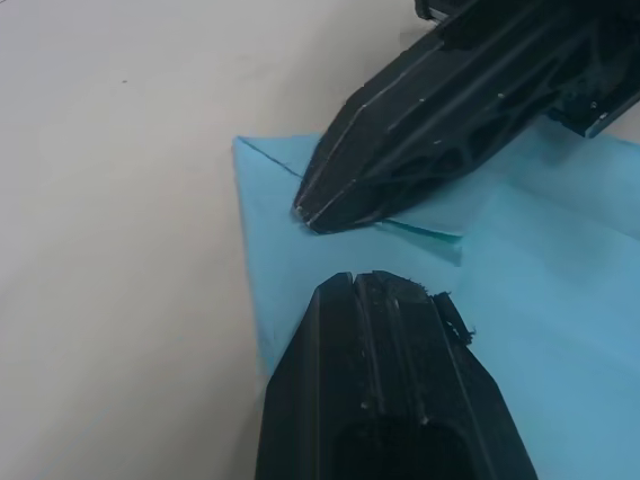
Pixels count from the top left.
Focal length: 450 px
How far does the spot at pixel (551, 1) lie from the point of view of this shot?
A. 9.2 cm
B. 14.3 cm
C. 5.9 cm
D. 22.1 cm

A. 9.2 cm

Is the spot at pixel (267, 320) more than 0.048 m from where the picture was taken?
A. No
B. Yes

B. Yes

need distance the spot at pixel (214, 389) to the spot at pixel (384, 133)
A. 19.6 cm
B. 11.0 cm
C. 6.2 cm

C. 6.2 cm

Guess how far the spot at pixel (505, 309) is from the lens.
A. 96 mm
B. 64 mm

A. 96 mm

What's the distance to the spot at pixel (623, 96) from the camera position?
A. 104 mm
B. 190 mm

A. 104 mm

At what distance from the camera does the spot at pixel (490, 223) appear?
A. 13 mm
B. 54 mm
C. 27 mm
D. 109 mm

D. 109 mm

